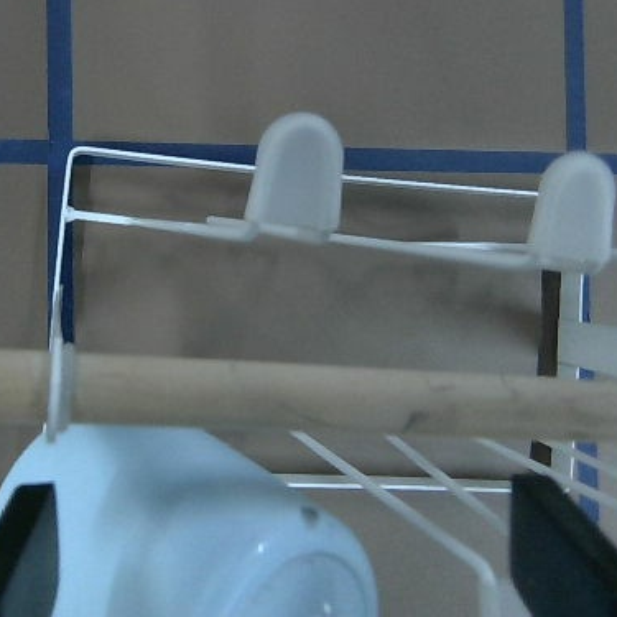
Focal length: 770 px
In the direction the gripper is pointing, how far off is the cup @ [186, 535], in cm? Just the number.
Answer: 1.6
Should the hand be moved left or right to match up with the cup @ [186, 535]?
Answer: left
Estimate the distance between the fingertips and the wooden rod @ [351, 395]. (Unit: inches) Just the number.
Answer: 1.2
